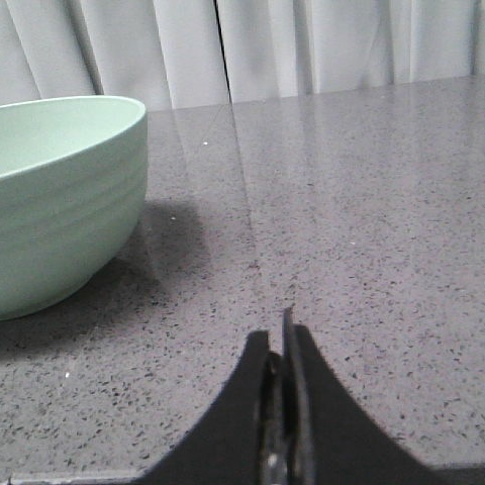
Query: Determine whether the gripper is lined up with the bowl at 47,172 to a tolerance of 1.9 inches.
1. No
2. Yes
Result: 1
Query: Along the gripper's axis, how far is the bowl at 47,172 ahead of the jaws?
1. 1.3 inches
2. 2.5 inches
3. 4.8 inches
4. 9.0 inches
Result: 3
